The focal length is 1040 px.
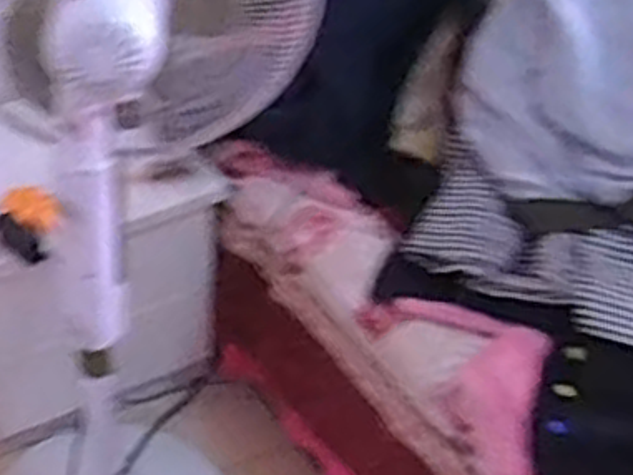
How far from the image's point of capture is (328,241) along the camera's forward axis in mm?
1525

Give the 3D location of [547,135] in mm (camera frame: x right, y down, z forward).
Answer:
(287, -132, 1424)

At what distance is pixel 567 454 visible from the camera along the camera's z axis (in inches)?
50.29

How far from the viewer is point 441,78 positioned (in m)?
1.578

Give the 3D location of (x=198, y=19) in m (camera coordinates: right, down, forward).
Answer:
(-0.130, -0.239, 1.132)

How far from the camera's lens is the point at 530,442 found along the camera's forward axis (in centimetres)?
127.8

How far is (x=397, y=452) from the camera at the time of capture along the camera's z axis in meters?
1.456

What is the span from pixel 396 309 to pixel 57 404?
0.561 m

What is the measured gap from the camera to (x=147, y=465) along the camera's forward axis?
68.90 inches

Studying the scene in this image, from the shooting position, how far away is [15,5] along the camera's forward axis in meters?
1.131

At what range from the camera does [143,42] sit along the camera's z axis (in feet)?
3.288

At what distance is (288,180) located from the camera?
5.450 ft

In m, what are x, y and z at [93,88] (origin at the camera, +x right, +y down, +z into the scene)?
(-0.217, -0.146, 0.997)
